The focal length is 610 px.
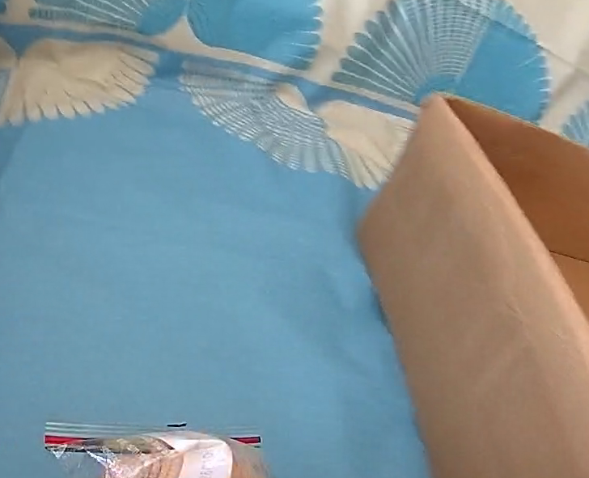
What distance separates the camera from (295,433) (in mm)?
300

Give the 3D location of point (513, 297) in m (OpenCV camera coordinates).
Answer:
(0.109, 0.025, 0.285)

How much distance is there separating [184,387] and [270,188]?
21.5 cm

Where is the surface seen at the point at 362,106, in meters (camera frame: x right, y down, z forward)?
(0.076, -0.145, 0.641)

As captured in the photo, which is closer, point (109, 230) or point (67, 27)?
point (109, 230)

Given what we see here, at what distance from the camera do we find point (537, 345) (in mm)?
260

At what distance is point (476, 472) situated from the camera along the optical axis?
28.0cm

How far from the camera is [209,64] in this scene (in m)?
0.58

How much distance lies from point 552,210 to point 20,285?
1.354 ft

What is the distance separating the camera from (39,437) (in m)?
0.24

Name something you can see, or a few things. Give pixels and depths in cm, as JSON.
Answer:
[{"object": "blue cloth", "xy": [131, 268], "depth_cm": 35.3}, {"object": "cardboard box", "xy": [495, 319], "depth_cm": 29.4}]

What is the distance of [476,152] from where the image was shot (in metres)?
0.34

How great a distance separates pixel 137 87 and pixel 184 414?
0.36 metres

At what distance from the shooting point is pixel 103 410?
269mm

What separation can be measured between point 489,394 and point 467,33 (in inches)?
18.43

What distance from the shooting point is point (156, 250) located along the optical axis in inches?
14.69

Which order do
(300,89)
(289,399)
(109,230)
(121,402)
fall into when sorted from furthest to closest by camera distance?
(300,89) > (109,230) > (289,399) > (121,402)

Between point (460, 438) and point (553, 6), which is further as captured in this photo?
point (553, 6)
